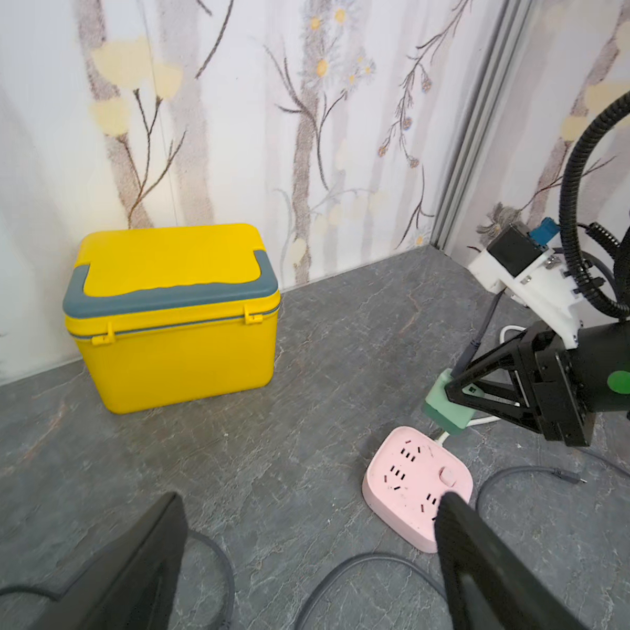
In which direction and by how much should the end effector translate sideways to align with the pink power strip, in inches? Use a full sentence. For the fingers to line up with the pink power strip, the hand should shift 4.3 in to the right.
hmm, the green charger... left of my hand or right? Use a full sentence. To line up with the green charger, the gripper must shift right.
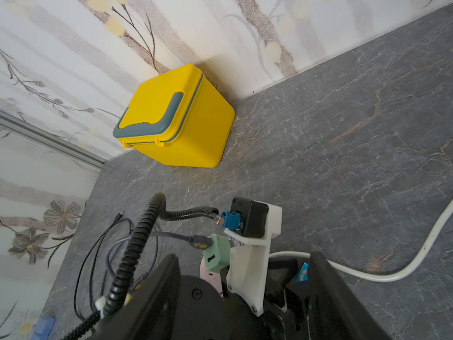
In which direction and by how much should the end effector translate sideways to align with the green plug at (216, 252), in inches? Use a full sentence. For the fingers to line up with the green plug at (216, 252), the hand should shift 1.2 in to the left.
